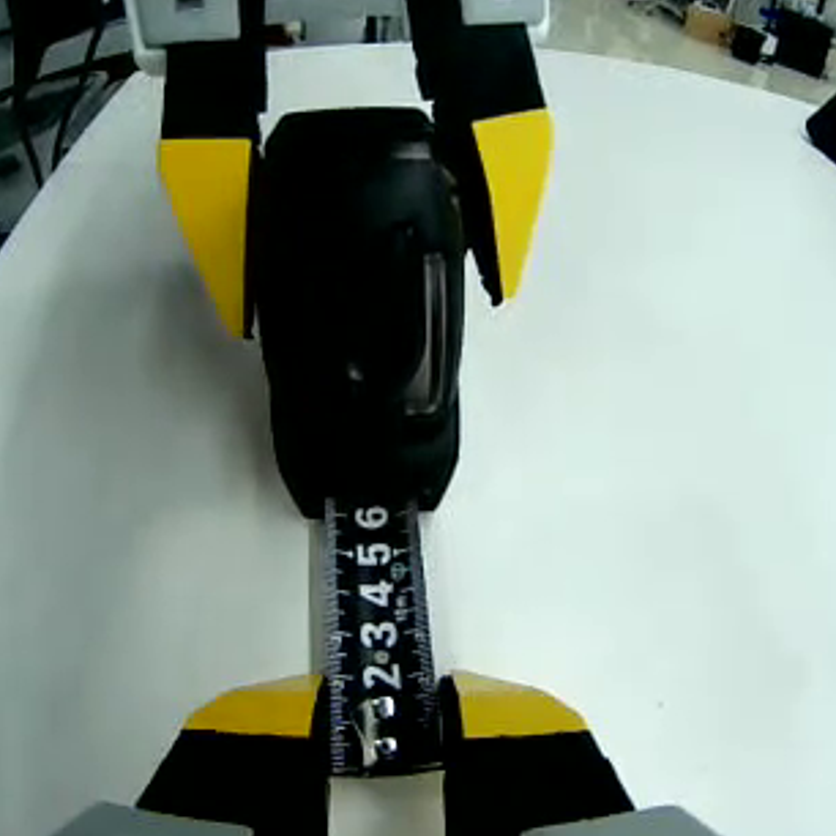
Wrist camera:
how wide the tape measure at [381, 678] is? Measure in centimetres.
2.3 cm.
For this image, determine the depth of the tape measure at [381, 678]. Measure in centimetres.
11.6 cm.
